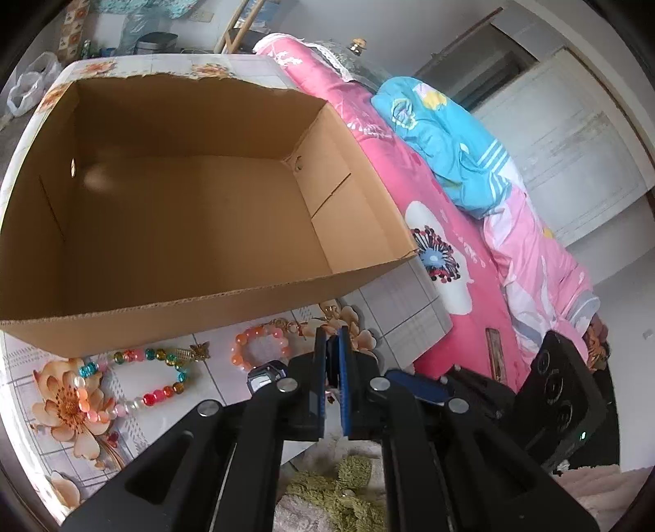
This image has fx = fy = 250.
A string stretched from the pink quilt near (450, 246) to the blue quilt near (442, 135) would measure 15.0 in.
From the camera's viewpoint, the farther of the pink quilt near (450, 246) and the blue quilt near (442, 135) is the blue quilt.
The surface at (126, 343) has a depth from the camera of 5.2 in.
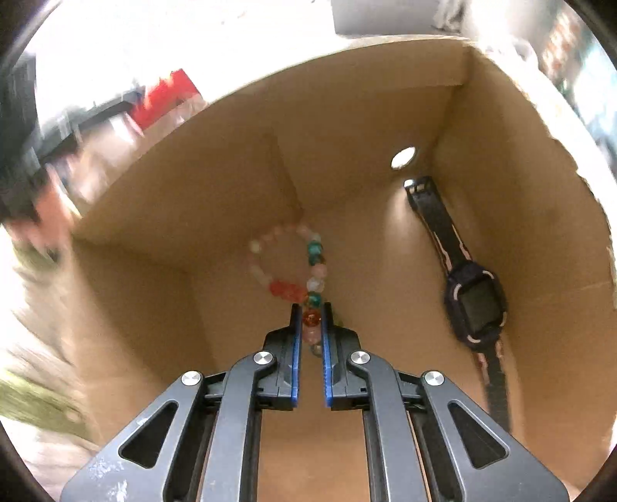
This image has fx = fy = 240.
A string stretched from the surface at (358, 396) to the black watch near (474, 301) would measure 4.7 in.
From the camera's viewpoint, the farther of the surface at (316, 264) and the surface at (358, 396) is the surface at (316, 264).
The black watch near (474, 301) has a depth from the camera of 5.3 in.
